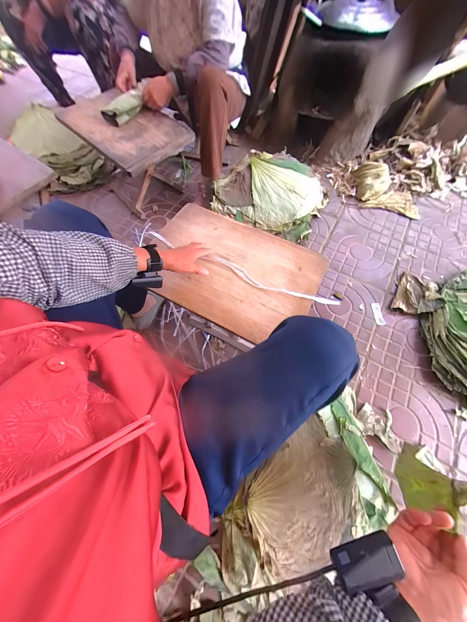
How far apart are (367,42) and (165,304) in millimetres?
1262

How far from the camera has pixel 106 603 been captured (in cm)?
11.4

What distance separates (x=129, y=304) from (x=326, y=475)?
763 mm

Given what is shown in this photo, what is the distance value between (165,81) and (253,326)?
0.931 metres

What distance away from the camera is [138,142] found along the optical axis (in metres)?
0.752

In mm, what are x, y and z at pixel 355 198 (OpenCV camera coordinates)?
(618, -571, 1046)

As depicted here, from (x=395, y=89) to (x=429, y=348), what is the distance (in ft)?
3.658

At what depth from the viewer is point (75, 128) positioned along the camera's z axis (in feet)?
2.458

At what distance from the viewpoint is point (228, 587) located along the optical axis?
494mm

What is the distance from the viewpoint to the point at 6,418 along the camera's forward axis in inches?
4.97

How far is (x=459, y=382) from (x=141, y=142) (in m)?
1.341

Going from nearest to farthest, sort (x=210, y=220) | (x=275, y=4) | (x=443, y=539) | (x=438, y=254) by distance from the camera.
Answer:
(x=443, y=539), (x=210, y=220), (x=438, y=254), (x=275, y=4)

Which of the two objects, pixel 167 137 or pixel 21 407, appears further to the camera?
pixel 167 137

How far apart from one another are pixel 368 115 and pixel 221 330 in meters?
1.197

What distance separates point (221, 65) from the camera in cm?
72.4

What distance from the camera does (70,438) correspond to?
14.1 cm

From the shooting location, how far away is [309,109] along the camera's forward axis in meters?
1.003

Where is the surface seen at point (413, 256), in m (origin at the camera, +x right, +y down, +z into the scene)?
(0.791, -0.239, 0.907)

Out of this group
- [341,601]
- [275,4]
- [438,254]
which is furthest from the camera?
[275,4]

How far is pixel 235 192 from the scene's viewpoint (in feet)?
3.084

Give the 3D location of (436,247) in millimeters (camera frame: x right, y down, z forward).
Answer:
(913, -287, 928)

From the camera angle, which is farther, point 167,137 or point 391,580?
point 167,137

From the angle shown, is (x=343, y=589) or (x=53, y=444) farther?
(x=343, y=589)
